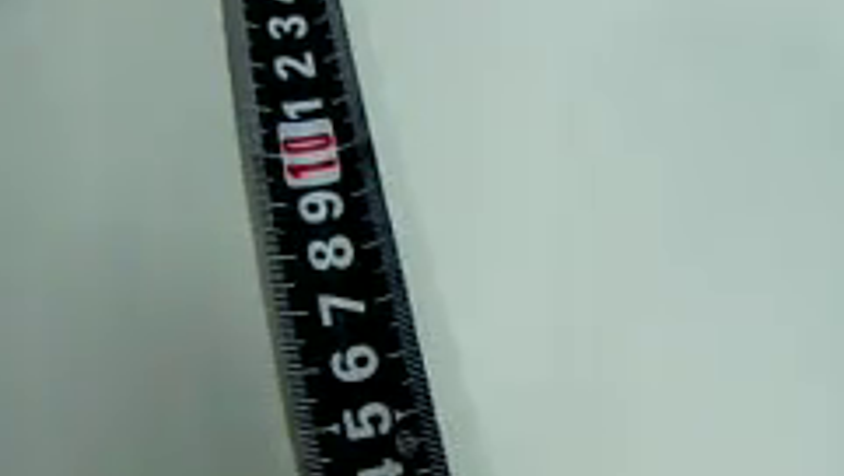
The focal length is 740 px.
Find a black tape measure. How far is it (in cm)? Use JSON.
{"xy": [351, 372], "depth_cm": 12.1}
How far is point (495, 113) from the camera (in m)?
0.15
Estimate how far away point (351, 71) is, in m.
0.14
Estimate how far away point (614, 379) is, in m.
0.14
